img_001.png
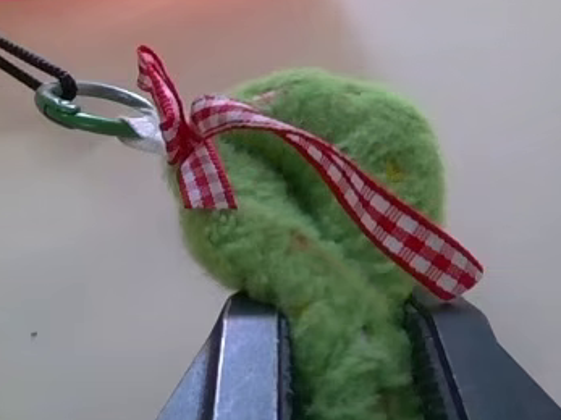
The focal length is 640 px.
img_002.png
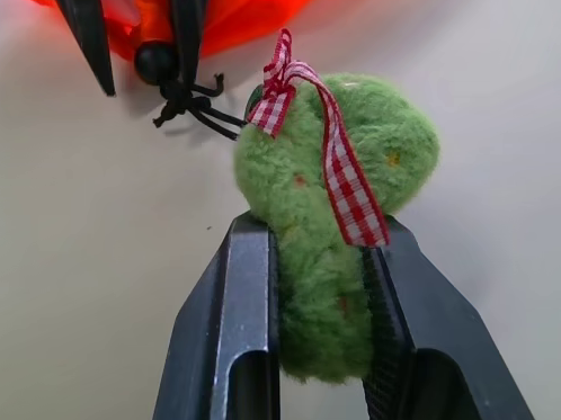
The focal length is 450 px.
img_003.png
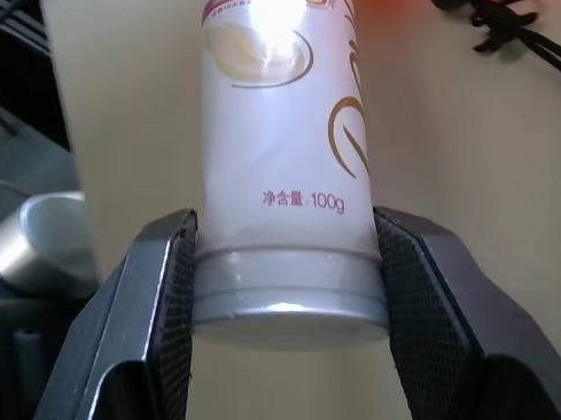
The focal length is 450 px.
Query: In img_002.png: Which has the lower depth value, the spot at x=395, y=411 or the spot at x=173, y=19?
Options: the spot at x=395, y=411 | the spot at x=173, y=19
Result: the spot at x=395, y=411
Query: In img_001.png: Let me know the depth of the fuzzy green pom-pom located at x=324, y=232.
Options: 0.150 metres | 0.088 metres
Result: 0.088 metres
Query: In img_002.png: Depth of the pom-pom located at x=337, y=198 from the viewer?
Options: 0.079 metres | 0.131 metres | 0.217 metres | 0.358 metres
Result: 0.079 metres
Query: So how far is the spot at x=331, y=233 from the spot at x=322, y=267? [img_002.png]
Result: 0.007 metres.
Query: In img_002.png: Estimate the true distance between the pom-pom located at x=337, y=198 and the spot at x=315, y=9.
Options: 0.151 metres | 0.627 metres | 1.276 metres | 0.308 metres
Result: 0.151 metres
